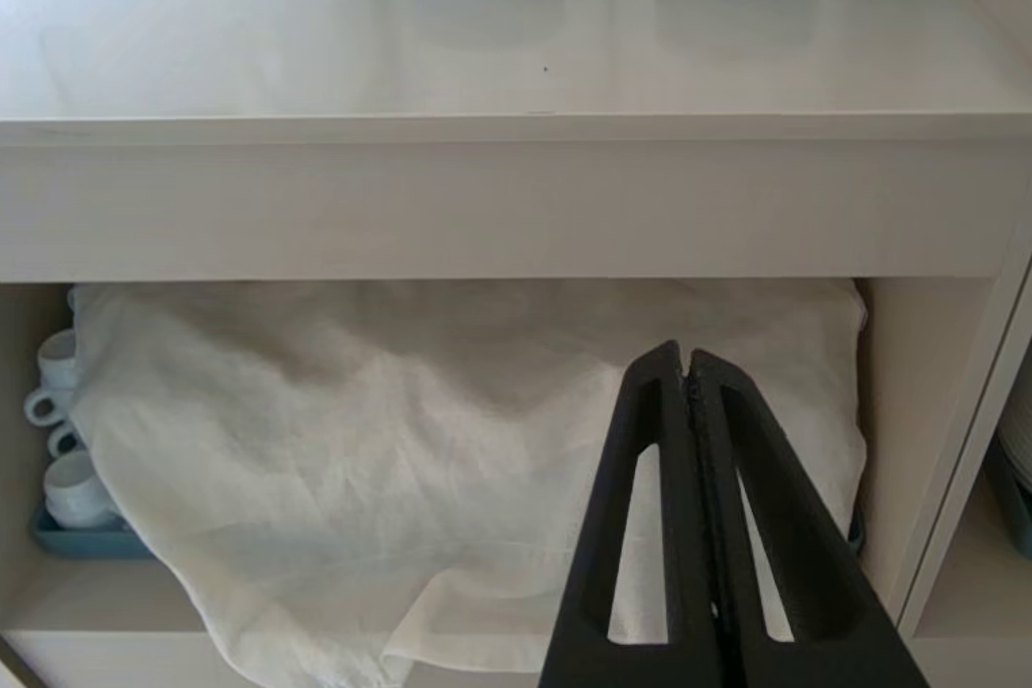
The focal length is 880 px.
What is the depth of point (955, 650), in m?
0.807
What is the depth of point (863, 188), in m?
0.481
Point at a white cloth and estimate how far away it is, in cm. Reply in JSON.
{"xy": [346, 428], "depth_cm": 76.5}
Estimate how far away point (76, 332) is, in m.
0.829
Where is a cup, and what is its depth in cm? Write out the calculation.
Position in the image: (81, 507)
Opposite edges: (57, 458), (92, 528)
Size in pixels = sqrt((92 - 57)^2 + (528 - 458)^2) = 78 px
Actual size: about 7.5 cm
Depth = focal length * actual size / size in pixels = 880 * 7.5 / 78 = 84.6 cm
